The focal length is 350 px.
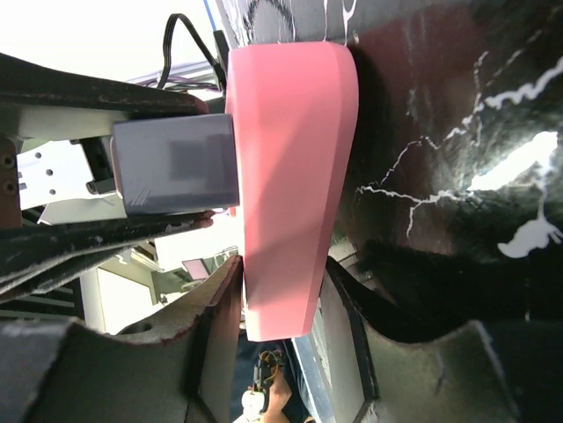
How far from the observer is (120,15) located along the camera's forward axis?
539 mm

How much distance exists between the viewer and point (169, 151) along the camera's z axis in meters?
0.097

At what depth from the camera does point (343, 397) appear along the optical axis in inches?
3.44

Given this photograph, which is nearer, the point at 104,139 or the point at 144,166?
the point at 144,166

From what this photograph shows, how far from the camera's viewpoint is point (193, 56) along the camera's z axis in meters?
0.667

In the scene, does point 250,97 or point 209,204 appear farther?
point 209,204

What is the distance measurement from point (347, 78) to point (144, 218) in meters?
0.068

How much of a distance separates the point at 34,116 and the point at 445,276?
4.50 inches

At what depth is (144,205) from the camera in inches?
3.88

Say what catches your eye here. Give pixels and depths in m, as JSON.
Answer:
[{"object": "pink socket", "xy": [295, 133], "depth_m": 0.079}]

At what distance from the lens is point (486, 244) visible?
0.060 metres

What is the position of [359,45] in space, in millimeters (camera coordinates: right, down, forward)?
(18, -41, 83)

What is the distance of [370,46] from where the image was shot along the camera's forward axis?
0.256 feet

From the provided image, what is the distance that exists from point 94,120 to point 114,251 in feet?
0.148

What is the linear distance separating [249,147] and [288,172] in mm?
12

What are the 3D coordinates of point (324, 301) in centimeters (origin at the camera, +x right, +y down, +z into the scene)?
(1.4, 3.1, 12.5)

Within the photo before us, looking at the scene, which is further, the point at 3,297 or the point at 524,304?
the point at 3,297

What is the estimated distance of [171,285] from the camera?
4.131 m
